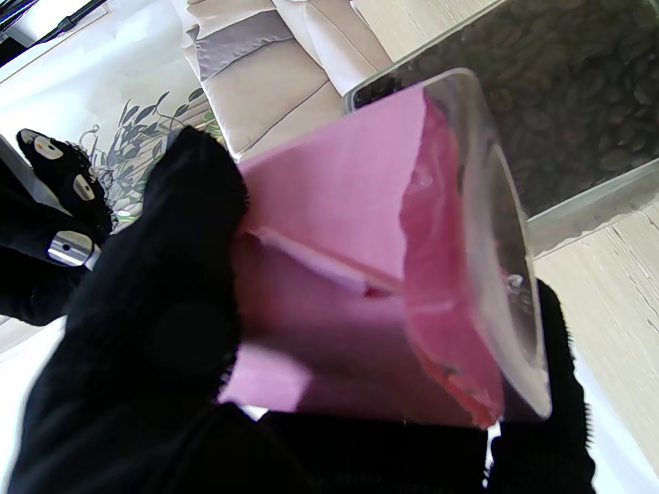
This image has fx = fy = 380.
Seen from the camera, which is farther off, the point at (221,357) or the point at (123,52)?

I think the point at (123,52).

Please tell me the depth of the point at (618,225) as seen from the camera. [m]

Approximately 0.233 meters.

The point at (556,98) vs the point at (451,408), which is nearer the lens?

The point at (451,408).

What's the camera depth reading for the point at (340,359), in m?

Close to 0.076 meters.

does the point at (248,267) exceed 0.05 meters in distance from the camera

Yes

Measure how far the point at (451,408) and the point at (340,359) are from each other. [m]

The distance is about 0.025 meters.

